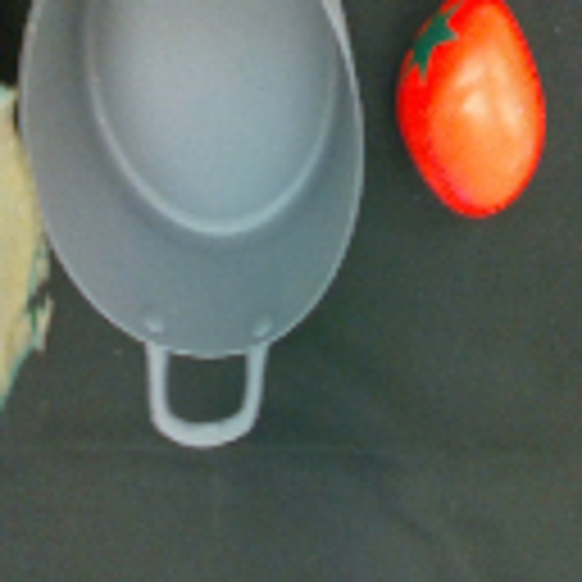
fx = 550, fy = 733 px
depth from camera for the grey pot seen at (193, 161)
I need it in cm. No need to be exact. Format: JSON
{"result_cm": 26}
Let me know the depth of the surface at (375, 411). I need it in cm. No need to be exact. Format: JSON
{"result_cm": 32}
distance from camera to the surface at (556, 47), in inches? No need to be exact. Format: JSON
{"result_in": 10}
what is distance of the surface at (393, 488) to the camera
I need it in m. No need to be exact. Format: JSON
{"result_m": 0.35}
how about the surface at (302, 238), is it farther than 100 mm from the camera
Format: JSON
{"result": true}
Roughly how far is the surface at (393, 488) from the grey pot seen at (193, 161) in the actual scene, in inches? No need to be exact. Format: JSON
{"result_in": 8}
